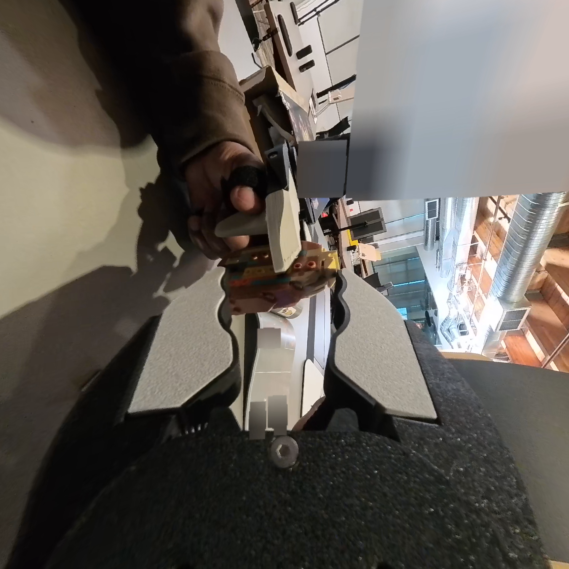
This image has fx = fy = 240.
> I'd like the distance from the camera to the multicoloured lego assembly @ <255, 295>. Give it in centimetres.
The estimated depth of the multicoloured lego assembly @ <255, 295> from the camera is 14.0 cm.
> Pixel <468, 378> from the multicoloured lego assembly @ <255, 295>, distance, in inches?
A string stretched from pixel <468, 378> to the multicoloured lego assembly @ <255, 295> would measure 22.2 in.
